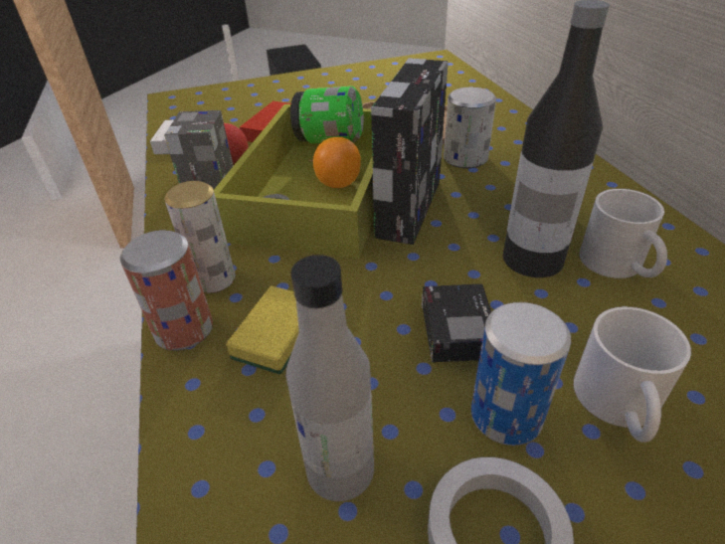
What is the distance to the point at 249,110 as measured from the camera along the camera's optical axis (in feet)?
3.458

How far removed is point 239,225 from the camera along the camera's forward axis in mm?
687

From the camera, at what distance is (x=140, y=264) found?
19.32 inches

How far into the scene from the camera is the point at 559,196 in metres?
0.559

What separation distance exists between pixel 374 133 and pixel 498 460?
379mm

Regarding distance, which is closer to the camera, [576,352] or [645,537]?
[645,537]

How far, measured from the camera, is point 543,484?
0.416 m

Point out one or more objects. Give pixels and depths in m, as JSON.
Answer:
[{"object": "can", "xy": [468, 126], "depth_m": 0.792}, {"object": "bottle", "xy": [329, 385], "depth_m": 0.339}, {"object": "box", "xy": [408, 148], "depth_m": 0.604}]

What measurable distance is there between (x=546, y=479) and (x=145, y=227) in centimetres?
61.7

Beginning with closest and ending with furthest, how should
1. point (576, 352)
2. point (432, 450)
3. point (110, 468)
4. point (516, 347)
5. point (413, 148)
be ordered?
point (516, 347)
point (432, 450)
point (576, 352)
point (413, 148)
point (110, 468)

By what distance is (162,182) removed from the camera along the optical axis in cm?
84.6

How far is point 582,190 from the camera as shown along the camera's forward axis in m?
0.566

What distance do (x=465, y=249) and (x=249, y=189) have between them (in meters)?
0.330

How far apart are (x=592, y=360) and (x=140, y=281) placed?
43.0 cm

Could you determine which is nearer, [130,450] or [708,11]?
[708,11]

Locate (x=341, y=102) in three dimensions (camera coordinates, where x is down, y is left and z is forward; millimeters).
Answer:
(-253, 31, 762)

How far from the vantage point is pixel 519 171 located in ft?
1.907

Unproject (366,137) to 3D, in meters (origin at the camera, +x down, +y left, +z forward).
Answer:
(-0.232, -0.006, 0.882)
